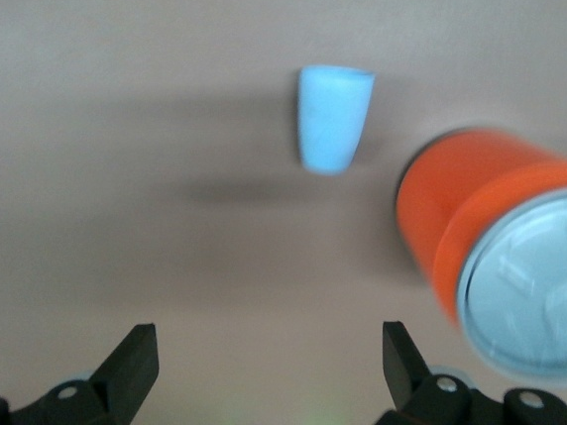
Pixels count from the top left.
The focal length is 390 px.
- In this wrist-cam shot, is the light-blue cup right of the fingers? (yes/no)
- yes
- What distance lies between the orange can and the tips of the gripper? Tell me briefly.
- 19.5 centimetres, roughly.
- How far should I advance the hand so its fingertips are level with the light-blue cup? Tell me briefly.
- 23.2 centimetres in the pointing direction.
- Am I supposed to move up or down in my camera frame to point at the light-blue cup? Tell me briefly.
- Camera frame says up.
